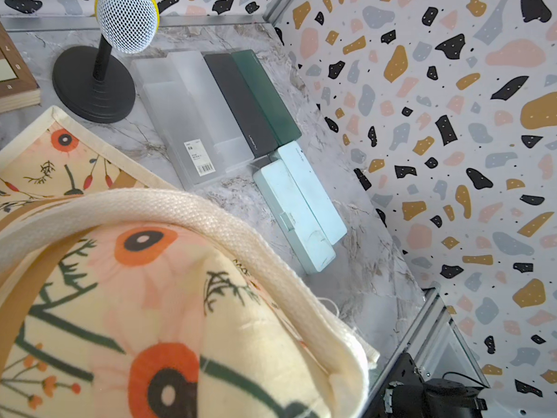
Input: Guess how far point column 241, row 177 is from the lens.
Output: The depth is 547mm.
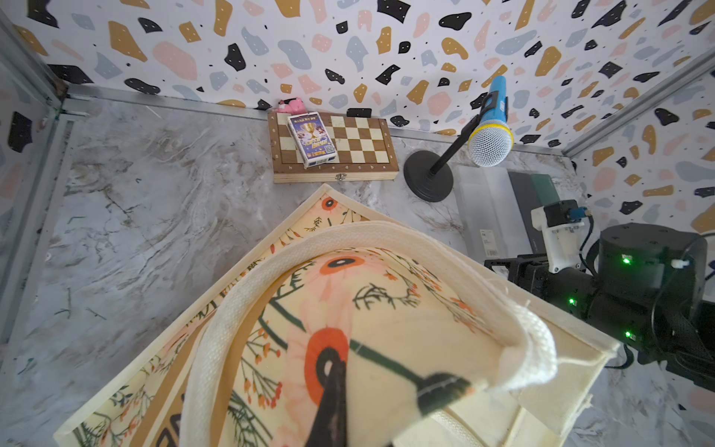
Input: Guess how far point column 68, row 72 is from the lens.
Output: The depth is 397mm.
